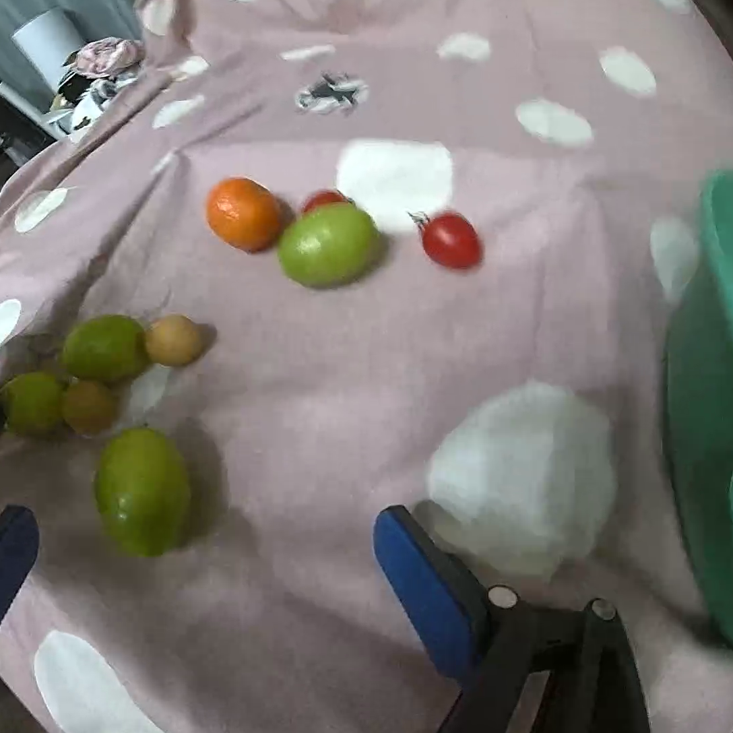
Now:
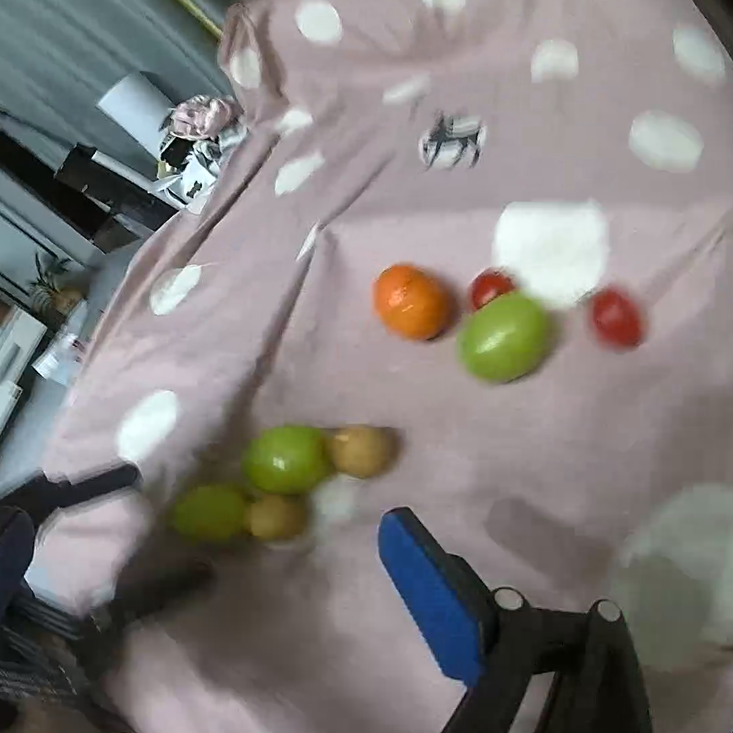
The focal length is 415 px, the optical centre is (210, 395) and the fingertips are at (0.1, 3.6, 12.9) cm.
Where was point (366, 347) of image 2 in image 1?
[197, 256]
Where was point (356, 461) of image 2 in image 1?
[164, 348]
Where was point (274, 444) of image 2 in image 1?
[90, 331]
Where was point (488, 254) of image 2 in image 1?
[328, 179]
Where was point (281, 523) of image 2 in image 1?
[91, 406]
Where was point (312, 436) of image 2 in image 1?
[130, 328]
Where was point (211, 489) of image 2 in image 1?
[31, 376]
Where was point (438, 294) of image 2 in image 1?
[269, 208]
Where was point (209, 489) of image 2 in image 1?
[29, 376]
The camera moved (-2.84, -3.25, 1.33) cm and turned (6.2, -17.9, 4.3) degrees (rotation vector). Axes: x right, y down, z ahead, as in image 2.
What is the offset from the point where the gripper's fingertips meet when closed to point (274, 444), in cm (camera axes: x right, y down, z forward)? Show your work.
In image 1: (90, 331)
Lens distortion: small
With the camera's turn undone = (90, 331) rotated by (-6.2, 17.9, -4.3) degrees = (221, 382)
Disparity in y = 382 - 444 = -62 px
Pixels from centre = 382 - 395 = -13 px
Depth = (focal length · move down - pixels from centre · move ahead) / disparity = (415 · (-3.25) - (-13) · 1.33) / (-62) = (-1348.75 - (-17.29)) / (-62) = -1331.46 / (-62) = 21.5 cm
Right of the camera = (x - centre x) · depth / focal length = (274 - 210) · 21.5 / 415 = 3.3 cm
Down from the camera = (y - centre y) · depth / focal length = (444 - 395) · 21.5 / 415 = 2.5 cm
Offset = (right, down, depth) - fingertips = (3.3, 2.5, 21.5) - (0.1, 3.6, 12.9) = (3.2, -1.1, 8.6) cm
Between the fingers? no
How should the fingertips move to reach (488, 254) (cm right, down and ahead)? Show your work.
In image 1: (328, 179)
Lens distortion: large, but it mostly cancels out here
With the camera's turn undone = (328, 179) rotated by (-6.2, 17.9, -4.3) degrees = (458, 194)
Disparity in y = 194 - 254 = -60 px
Pixels from centre = 194 - 395 = -201 px
Depth = (focal length · move down - pixels from centre · move ahead) / disparity = (415 · (-3.25) - (-201) · 1.33) / (-60) = (-1348.75 - (-267.33)) / (-60) = -1081.42 / (-60) = 18.0 cm
Right of the camera ≈ 15.2 cm
Down from the camera ≈ -7.7 cm
Offset = (right, down, depth) - fingertips = (15.2, -7.7, 18.0) - (0.1, 3.6, 12.9) = (15.1, -11.3, 5.1) cm
Between the fingers? no
